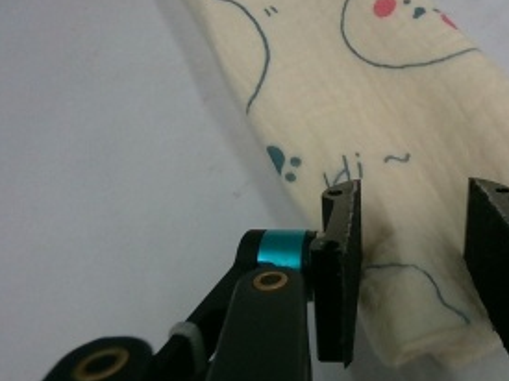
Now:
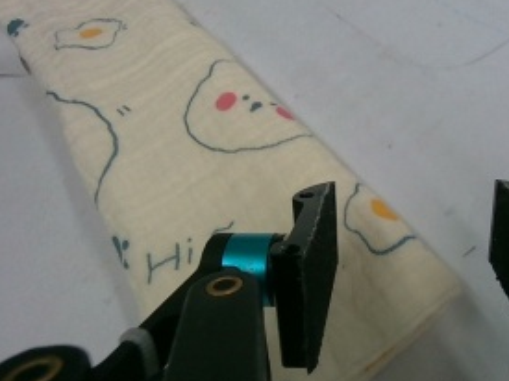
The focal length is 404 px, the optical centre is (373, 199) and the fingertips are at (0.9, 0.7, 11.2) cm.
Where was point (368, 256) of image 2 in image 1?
out of view
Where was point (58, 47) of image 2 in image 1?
out of view
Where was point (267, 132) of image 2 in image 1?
[434, 44]
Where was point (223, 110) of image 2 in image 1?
[382, 16]
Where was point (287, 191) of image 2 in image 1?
[462, 115]
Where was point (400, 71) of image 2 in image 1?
out of view
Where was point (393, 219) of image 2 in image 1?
out of view
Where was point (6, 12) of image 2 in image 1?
out of view
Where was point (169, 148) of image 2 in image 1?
[326, 59]
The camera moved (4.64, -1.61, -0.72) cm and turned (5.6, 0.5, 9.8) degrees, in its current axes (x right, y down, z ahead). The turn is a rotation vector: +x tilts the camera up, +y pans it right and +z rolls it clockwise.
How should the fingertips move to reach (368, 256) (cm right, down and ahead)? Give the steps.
Same point in image 1: out of view, so can't triangulate
Depth by eye: about 11.5 cm
Right of the camera = (x - centre x) * depth / focal length = (368 - 373) * 11.5 / 404 = -0.1 cm
Down from the camera = (y - centre y) * depth / focal length = (256 - 199) * 11.5 / 404 = 1.6 cm
From the fingertips = (right, down, depth) - fingertips = (-0.1, 1.6, 11.5) - (0.9, 0.7, 11.2) = (-1.0, 0.9, 0.3) cm
Between the fingers? maybe
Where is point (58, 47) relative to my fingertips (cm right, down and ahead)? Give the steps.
Same point in image 1: out of view, so can't triangulate
Depth by eye: about 19.2 cm
Right of the camera: about -15.2 cm
Down from the camera: about -7.3 cm
From the fingertips = (right, down, depth) - fingertips = (-15.2, -7.3, 19.2) - (0.9, 0.7, 11.2) = (-16.1, -8.0, 8.0) cm
Between the fingers? no
